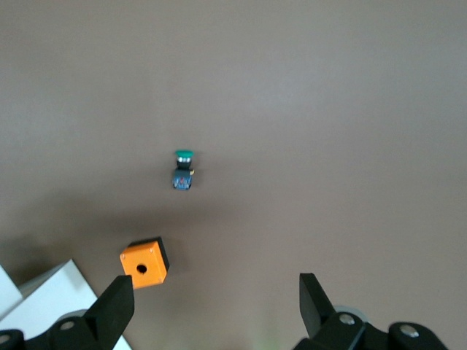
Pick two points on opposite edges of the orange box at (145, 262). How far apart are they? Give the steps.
Physical span ~ 8.9 cm
Edge pixels: (123, 268), (166, 257)
Span in pixels = sqrt((166 - 123)**2 + (268 - 257)**2) = 44 px
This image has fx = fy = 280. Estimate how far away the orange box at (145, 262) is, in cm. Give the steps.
Distance = focal length * physical span / span in pixels = 280 * 8.9 / 44 = 56.6 cm
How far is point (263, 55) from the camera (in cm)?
55.4
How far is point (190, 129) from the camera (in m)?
0.582
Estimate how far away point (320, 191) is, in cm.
60.8
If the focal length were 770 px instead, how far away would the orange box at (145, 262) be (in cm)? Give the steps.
Distance = focal length * physical span / span in pixels = 770 * 8.9 / 44 = 155.8 cm
